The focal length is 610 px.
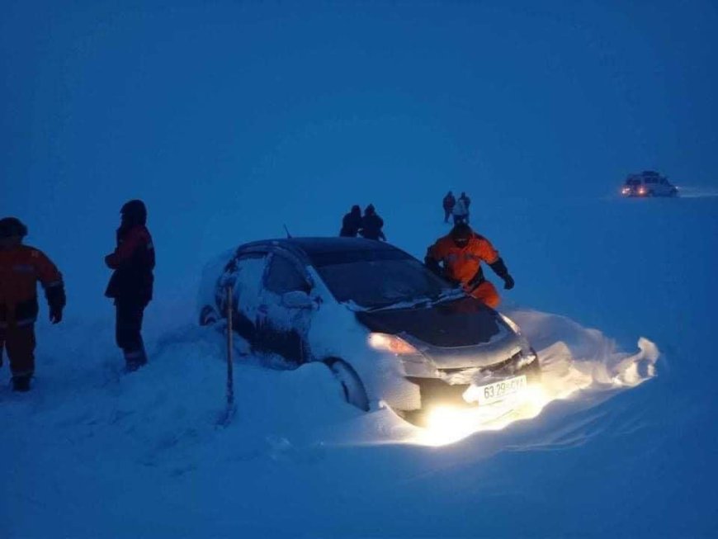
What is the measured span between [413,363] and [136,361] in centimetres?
304

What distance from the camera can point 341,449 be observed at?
3.86 m

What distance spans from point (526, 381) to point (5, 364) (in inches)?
212

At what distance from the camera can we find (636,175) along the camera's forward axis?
1693 inches

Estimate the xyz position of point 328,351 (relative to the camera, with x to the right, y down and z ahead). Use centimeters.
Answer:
(-25, 65, 491)

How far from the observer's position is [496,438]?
396 centimetres

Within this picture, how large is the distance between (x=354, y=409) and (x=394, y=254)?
2188 millimetres

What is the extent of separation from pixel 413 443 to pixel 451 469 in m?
0.39

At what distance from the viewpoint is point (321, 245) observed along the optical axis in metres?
6.07

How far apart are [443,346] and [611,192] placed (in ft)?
175

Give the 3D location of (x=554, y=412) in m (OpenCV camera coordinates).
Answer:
(1.41, 1.03, 4.42)

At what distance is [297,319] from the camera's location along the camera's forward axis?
5340 mm

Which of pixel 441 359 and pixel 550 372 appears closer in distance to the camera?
pixel 441 359

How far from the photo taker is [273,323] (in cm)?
562

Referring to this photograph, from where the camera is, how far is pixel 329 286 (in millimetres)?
5344

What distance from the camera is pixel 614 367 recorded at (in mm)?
5637

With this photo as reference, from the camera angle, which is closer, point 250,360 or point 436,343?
point 436,343

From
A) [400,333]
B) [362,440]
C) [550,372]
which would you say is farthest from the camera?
[550,372]

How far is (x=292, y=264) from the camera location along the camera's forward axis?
5828 mm

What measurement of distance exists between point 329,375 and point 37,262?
3.10 meters

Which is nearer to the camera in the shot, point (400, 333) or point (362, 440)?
point (362, 440)

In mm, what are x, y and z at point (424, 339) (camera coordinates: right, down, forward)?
(499, 533, 4660)

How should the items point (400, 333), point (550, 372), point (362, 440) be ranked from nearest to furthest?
point (362, 440)
point (400, 333)
point (550, 372)
